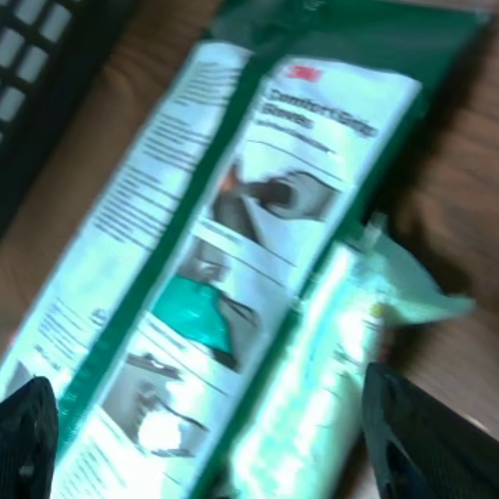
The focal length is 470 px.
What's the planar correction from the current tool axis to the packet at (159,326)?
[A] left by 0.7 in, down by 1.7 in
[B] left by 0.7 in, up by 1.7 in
A
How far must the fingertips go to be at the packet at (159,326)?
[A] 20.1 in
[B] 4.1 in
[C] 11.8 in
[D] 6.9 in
B
